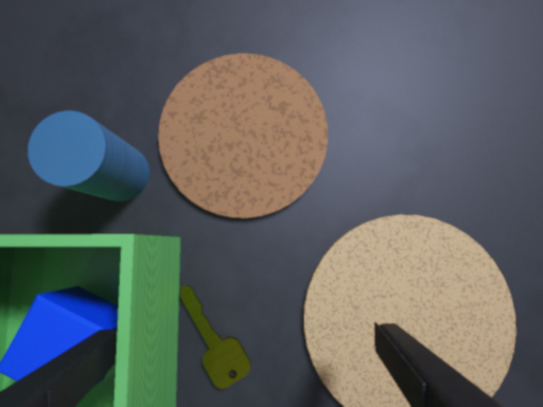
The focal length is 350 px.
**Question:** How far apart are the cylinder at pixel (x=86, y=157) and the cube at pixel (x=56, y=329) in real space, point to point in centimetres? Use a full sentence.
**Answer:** From the cylinder at pixel (x=86, y=157) to the cube at pixel (x=56, y=329) it is 6.8 centimetres.

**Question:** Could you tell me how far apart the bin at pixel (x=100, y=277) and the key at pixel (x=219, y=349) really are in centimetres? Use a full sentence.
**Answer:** The 3D distance between the bin at pixel (x=100, y=277) and the key at pixel (x=219, y=349) comes to 6.7 centimetres.

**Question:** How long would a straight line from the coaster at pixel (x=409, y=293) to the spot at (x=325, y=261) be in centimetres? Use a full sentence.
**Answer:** The estimated distance from the spot at (x=325, y=261) to the coaster at pixel (x=409, y=293) is 4.4 centimetres.

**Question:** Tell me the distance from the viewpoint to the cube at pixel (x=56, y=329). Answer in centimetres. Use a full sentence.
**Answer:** The distance between the lens and the cube at pixel (x=56, y=329) is 13.5 centimetres.

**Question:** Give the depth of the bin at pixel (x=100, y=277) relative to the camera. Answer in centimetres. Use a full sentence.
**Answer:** Along the camera's viewing axis, the bin at pixel (x=100, y=277) is 16.8 centimetres out.

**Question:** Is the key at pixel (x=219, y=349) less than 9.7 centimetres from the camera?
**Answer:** no

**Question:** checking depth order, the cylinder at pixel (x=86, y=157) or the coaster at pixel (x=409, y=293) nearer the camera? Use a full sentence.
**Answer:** Looking at the cylinder at pixel (x=86, y=157) and the coaster at pixel (x=409, y=293), what sits nearer the lens is the cylinder.

